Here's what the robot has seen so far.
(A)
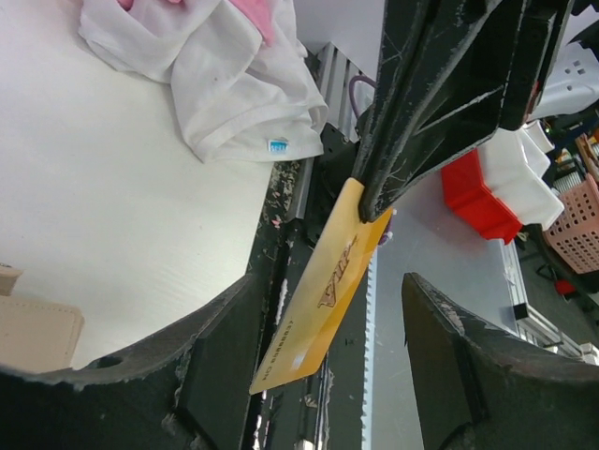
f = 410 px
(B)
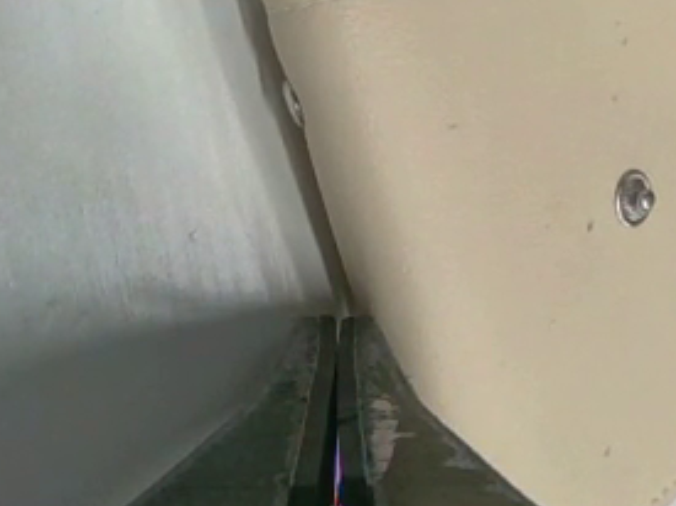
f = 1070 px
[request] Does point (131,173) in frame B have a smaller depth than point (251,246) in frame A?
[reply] yes
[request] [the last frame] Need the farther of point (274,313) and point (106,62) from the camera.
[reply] point (274,313)
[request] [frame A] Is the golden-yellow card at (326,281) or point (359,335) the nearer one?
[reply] golden-yellow card at (326,281)
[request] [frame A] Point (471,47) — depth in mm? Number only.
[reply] 159
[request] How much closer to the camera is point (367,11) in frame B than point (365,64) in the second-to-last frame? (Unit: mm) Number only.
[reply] 576
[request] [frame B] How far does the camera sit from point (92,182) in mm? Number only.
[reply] 127
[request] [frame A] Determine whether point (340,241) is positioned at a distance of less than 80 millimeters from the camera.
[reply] no
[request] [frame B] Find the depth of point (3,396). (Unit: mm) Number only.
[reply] 122
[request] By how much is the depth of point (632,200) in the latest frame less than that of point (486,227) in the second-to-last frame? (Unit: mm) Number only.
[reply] 542
